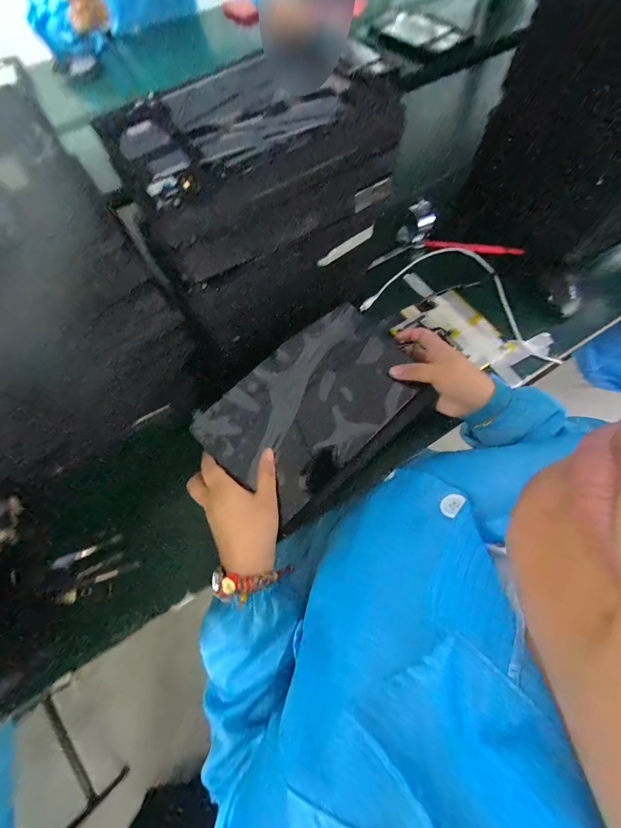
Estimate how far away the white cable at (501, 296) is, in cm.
48.8
